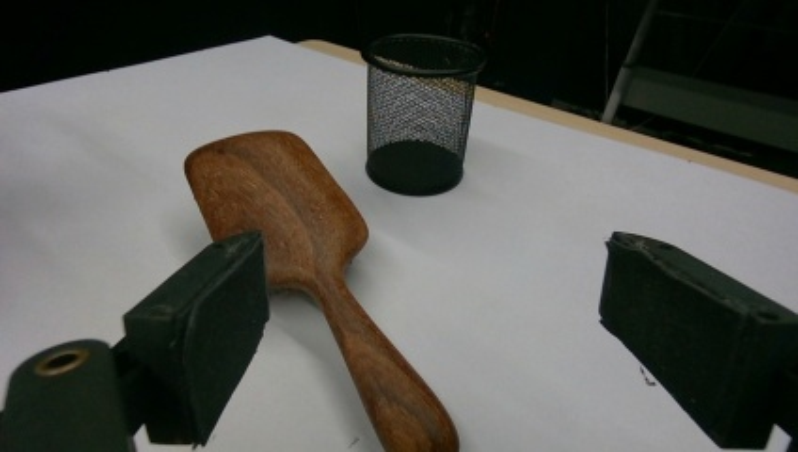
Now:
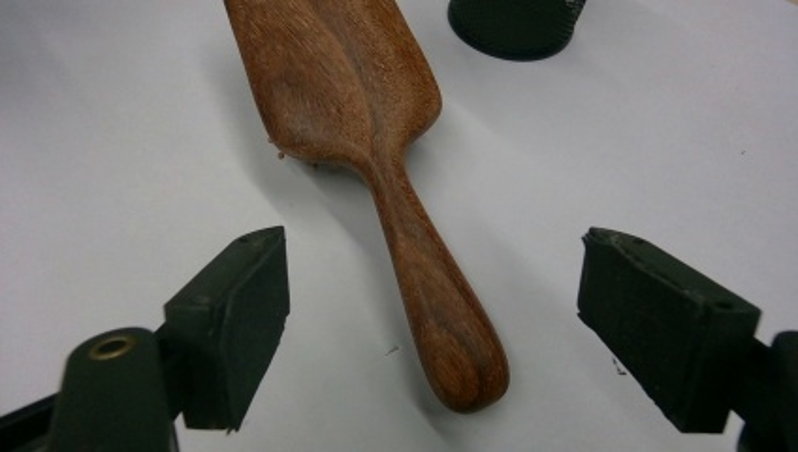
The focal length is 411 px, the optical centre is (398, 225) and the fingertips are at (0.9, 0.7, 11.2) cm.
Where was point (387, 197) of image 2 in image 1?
[332, 305]
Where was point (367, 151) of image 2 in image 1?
[312, 272]
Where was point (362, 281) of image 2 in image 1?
[319, 385]
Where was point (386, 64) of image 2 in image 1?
[321, 207]
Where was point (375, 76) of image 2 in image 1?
[313, 216]
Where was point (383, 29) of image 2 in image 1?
[315, 183]
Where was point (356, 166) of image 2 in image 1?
[304, 285]
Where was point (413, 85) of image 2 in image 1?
[343, 219]
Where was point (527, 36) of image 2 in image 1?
[430, 177]
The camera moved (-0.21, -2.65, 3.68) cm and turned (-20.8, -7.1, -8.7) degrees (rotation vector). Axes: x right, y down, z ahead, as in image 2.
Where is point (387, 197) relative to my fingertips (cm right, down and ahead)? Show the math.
Match in image 1: (332, 305)
Lens distortion: small
With the camera's turn undone = (332, 305) rotated by (20.8, 7.1, 8.7) degrees = (384, 147)
Shift in y = 147 - 197 = -50 px
Pixels from centre = 147 - 225 = -78 px
Depth = (focal length · move down - pixels from centre · move ahead) / shift = (411 · (-2.65) - (-78) · 3.68) / (-50) = (-1089.15 - (-287.04)) / (-50) = -802.11 / (-50) = 16.0 cm
Right of the camera = (x - centre x) · depth / focal length = (387 - 398) · 16.0 / 411 = -0.4 cm
Down from the camera = (y - centre y) · depth / focal length = (197 - 225) · 16.0 / 411 = -1.1 cm
From the fingertips = (right, down, depth) - fingertips = (-0.4, -1.1, 16.0) - (0.9, 0.7, 11.2) = (-1.3, -1.8, 4.8) cm
Between the fingers? no
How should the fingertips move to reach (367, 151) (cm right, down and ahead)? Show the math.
Match in image 1: (312, 272)
Lens distortion: small
With the camera's turn undone = (312, 272) rotated by (20.8, 7.1, 8.7) degrees = (368, 111)
Shift in y = 111 - 151 = -40 px
Pixels from centre = 111 - 225 = -114 px
Depth = (focal length · move down - pixels from centre · move ahead) / shift = (411 · (-2.65) - (-114) · 3.68) / (-40) = (-1089.15 - (-419.52)) / (-40) = -669.63 / (-40) = 16.7 cm
Right of the camera = (x - centre x) · depth / focal length = (367 - 398) · 16.7 / 411 = -1.3 cm
Down from the camera = (y - centre y) · depth / focal length = (151 - 225) · 16.7 / 411 = -3.0 cm
From the fingertips = (right, down, depth) - fingertips = (-1.3, -3.0, 16.7) - (0.9, 0.7, 11.2) = (-2.2, -3.7, 5.5) cm
Between the fingers? no
